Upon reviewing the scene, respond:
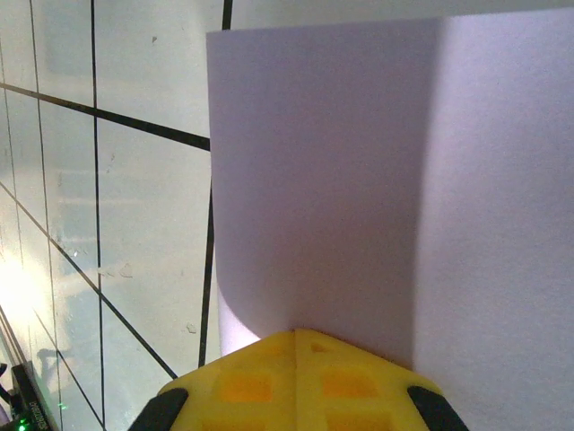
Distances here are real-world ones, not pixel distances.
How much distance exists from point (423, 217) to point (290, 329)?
0.049 metres

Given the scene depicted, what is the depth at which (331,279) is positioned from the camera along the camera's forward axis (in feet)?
0.274

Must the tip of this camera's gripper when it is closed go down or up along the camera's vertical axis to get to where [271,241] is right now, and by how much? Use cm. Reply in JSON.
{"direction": "up", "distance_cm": 2.8}

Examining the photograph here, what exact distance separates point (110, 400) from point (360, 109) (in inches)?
9.08

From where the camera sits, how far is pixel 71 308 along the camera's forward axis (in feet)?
0.809

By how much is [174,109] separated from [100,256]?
111 mm

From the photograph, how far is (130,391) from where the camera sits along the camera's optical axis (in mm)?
190

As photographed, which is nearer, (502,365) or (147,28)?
(502,365)

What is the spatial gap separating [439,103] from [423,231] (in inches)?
0.92

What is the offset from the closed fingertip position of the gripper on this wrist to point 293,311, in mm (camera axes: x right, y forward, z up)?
(0, 1, 10)

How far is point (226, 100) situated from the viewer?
0.327ft

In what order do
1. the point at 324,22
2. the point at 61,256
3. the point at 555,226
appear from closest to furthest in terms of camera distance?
the point at 555,226 < the point at 324,22 < the point at 61,256

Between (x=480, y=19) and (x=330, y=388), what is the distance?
0.071m

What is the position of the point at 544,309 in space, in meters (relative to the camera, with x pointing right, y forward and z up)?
(0.042, 0.057, -0.015)

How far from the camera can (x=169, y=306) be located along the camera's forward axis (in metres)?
0.145

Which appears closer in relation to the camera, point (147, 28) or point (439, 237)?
point (439, 237)

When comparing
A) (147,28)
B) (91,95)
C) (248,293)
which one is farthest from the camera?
(91,95)

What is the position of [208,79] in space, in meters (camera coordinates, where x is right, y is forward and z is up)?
(-0.023, 0.104, 0.041)

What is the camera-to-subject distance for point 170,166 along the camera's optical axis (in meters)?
0.130

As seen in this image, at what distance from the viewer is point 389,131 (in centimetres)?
6.8

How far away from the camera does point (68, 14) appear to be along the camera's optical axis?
17.8 centimetres

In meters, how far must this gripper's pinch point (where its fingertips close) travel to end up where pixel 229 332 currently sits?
0.031

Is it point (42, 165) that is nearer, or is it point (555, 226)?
point (555, 226)

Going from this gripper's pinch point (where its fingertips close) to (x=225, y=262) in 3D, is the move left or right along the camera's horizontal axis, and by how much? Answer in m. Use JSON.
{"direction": "left", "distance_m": 0.021}

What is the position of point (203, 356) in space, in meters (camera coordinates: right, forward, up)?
(-0.031, 0.132, -0.051)

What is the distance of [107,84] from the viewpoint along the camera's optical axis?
0.158m

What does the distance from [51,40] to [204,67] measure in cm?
15.4
